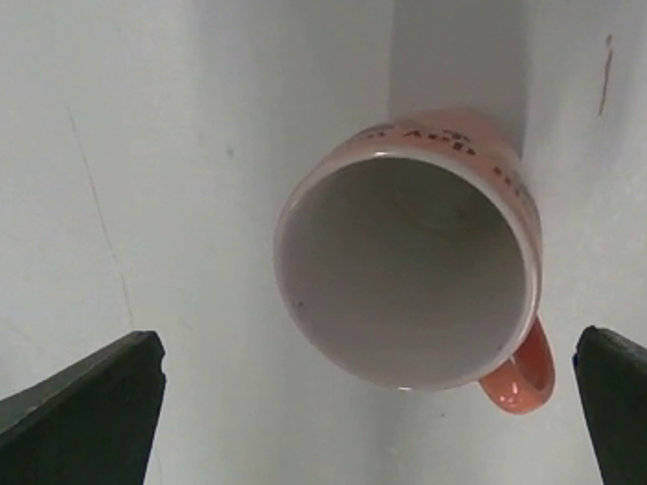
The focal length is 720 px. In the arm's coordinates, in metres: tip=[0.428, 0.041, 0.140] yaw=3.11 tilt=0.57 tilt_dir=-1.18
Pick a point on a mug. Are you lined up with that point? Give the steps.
Mug: at (408, 239)
Spot straight below the gripper: (456, 193)
Offset right in the picture: about -0.014 m
Offset up in the picture: about -0.011 m
Picture right, in the arm's axes = (cos(yaw), sin(yaw)) = (cos(3.11), sin(3.11)) = (-1.000, 0.032)
Picture up, in the arm's axes = (-sin(yaw), cos(yaw)) = (-0.032, -1.000)
Move = offset right * picture right + offset up * picture up = -0.014 * (-1.000, 0.032) + (-0.011) * (-0.032, -1.000) = (0.014, 0.011) m
Target = tip + move = (0.428, 0.041) + (0.014, 0.011) = (0.442, 0.052) m
Distance to move = sqrt(0.014^2 + 0.011^2) = 0.018 m
Lined up (within 0.02 m)? 0.018 < 0.02, so yes
